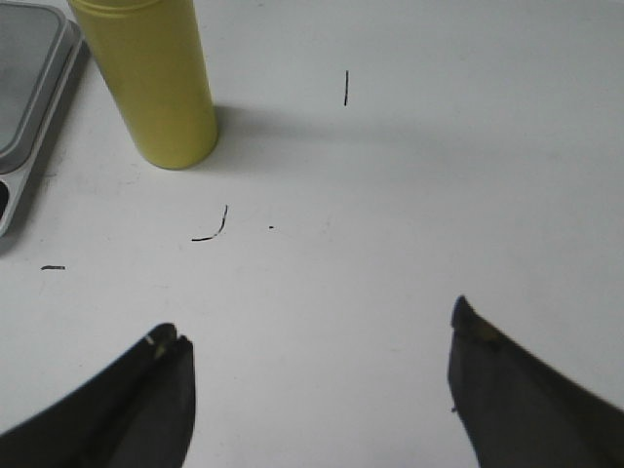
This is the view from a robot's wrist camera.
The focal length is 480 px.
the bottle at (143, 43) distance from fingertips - 0.21 meters.
